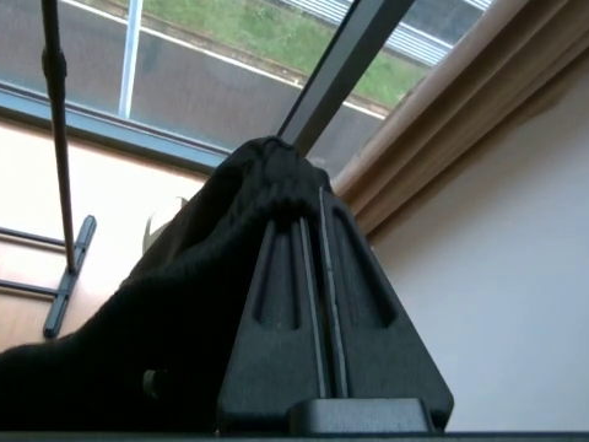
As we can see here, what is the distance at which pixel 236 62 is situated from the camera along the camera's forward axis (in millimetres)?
1239

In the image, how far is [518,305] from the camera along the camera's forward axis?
969mm

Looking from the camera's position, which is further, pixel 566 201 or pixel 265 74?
pixel 265 74

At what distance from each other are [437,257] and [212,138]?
0.912m

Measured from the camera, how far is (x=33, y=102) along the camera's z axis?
131.2 centimetres

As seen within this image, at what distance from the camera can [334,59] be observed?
114.3 centimetres

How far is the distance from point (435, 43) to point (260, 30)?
0.497m

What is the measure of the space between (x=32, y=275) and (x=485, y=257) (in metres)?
1.299

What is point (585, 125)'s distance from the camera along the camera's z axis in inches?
35.94

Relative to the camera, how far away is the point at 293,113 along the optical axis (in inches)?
53.64

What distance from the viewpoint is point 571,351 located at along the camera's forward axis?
2.750ft

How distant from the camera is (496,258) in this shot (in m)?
1.056

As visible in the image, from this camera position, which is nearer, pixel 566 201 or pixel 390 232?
pixel 566 201

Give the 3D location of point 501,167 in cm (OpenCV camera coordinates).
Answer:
(56.5, -14.6, 110.5)

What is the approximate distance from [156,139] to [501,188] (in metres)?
1.141

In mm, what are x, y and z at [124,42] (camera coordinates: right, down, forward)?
(-519, -546, 1187)

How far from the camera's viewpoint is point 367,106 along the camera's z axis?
1311mm

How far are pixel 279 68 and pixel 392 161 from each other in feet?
1.519

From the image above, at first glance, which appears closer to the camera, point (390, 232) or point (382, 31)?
point (382, 31)

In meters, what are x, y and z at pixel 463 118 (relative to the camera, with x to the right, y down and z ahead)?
(0.439, -0.268, 1.050)

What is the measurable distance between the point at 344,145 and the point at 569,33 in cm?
73.2
